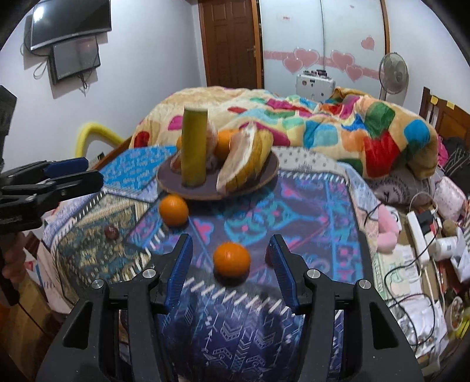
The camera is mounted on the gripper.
Prompt: Rotating the picture 90 degrees counterclockwise, which would sit farther left, the cylinder @ (194, 147) or the loose orange @ (232, 259)?
Response: The cylinder

Prompt: With a depth crop keeping only points closer than some threshold, which of the cylinder @ (194, 147) or the loose orange @ (232, 259) could be kept while the other is removed?
Response: The loose orange

